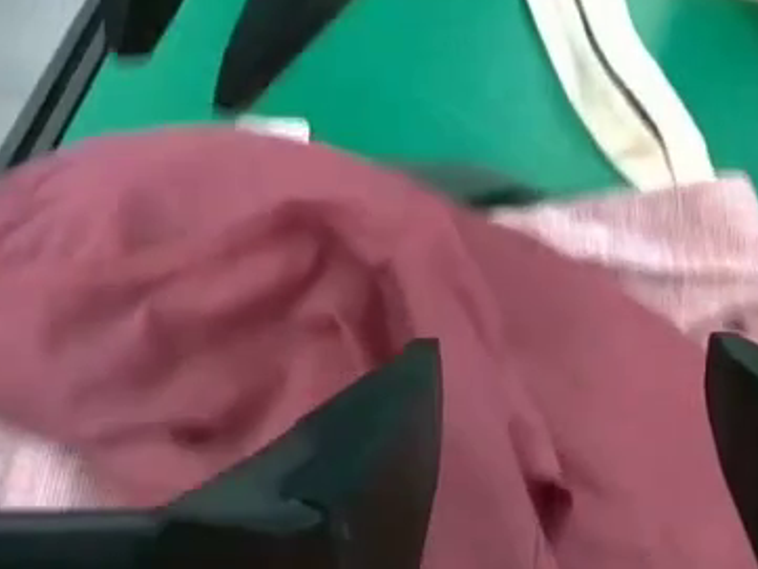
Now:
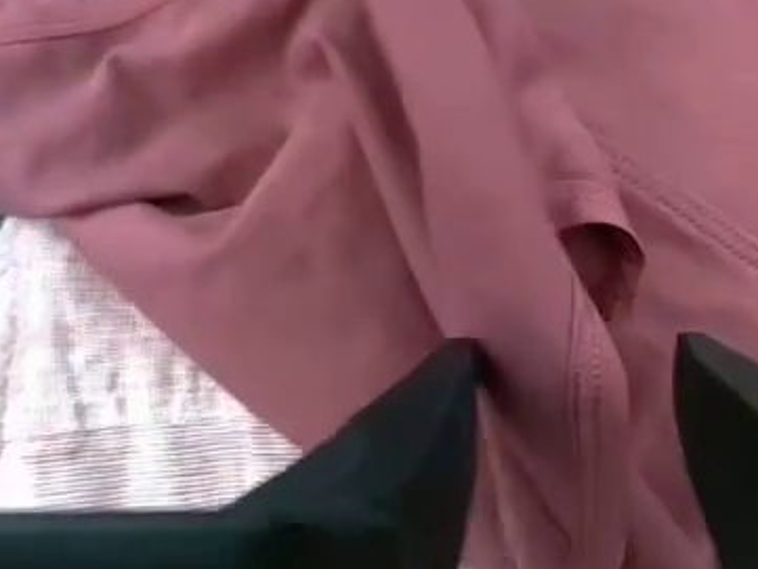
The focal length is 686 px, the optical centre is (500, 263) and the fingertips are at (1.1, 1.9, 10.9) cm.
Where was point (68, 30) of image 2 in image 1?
[112, 285]
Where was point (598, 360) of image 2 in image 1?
out of view
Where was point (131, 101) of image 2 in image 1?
[162, 347]
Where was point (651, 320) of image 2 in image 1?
[577, 552]
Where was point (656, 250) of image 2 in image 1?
[580, 497]
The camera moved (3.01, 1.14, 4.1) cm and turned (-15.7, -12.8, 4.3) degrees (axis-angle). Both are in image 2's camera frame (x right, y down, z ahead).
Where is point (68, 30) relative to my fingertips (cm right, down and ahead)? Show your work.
Same point in image 1: (112, 285)
Lens distortion: small
With the camera's turn undone = (112, 285) rotated by (15.7, 12.8, -4.3) degrees = (284, 122)
Disparity in x = 284 - 68 = 216 px
Pixels from centre = 284 - 500 = -216 px
Depth = (focal length · move right - pixels from centre · move ahead) / disparity = (686 · 3.01 - (-216) · 4.1) / 216 = (2064.86 - (-885.6)) / 216 = 2950.46 / 216 = 13.7 cm
Right of the camera = (x - centre x) · depth / focal length = (68 - 500) · 13.7 / 686 = -8.6 cm
Down from the camera = (y - centre y) · depth / focal length = (30 - 263) · 13.7 / 686 = -4.7 cm
From the fingertips = (right, down, depth) - fingertips = (-8.6, -4.7, 13.7) - (1.1, 1.9, 10.9) = (-9.7, -6.6, 2.8) cm
Is that point where the fingertips would close? no
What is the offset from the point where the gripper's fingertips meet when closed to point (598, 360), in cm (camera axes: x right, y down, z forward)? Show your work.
Same point in image 1: out of view, so can't triangulate
Depth by eye ≈ 10.2 cm
Right of the camera = (x - centre x) · depth / focal length = (598 - 500) · 10.2 / 686 = 1.5 cm
Down from the camera = (y - centre y) · depth / focal length = (360 - 263) · 10.2 / 686 = 1.4 cm
From the fingertips = (right, down, depth) - fingertips = (1.5, 1.4, 10.2) - (1.1, 1.9, 10.9) = (0.4, -0.5, -0.7) cm
Is that point where the fingertips would close? yes
